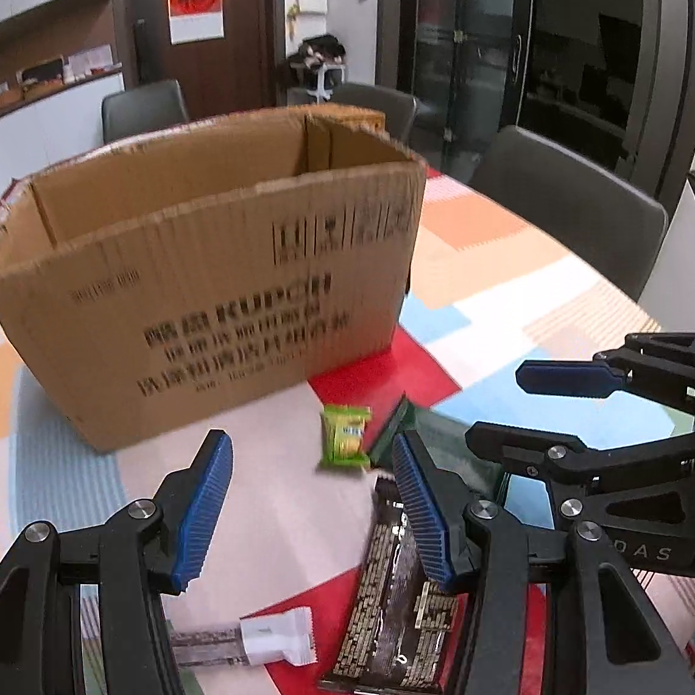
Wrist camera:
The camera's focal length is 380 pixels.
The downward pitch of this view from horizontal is 46°.
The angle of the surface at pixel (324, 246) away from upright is 4°.
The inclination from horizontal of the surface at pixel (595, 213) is 63°.
